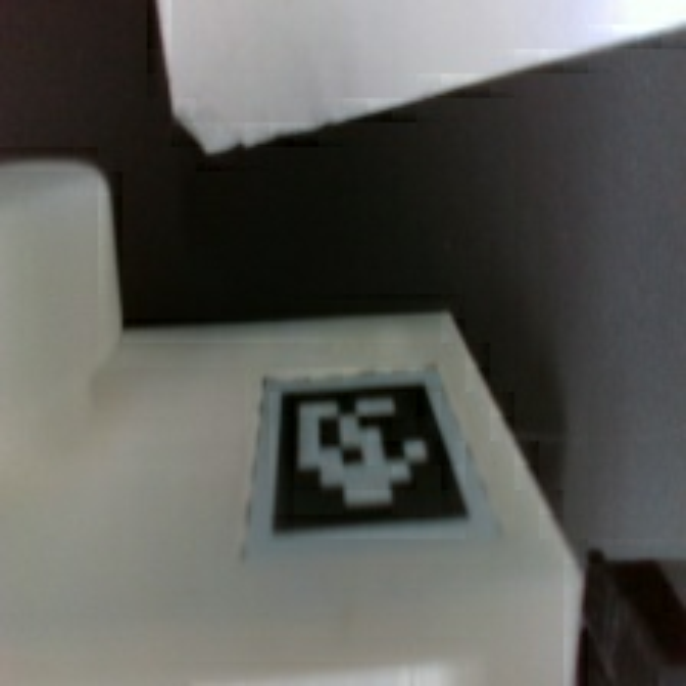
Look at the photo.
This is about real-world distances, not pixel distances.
For the log: distance between the spot at column 454, row 418 and the spot at column 488, row 436?
=> 0.5 centimeters.
whats closer to the camera the spot at column 375, row 258 or the spot at column 488, row 436
=> The spot at column 488, row 436.
If I'm looking through this camera, how far away is the spot at column 289, row 326?
=> 8.5 centimeters.
Depth check: is the spot at column 528, row 565 in front of the spot at column 142, row 209 from the camera's point of view?
=> Yes.
The spot at column 142, row 209 is how far from the spot at column 528, row 565?
=> 6.8 centimeters.
What is the distance between the camera and the spot at column 120, row 387?
=> 7.3 centimeters.
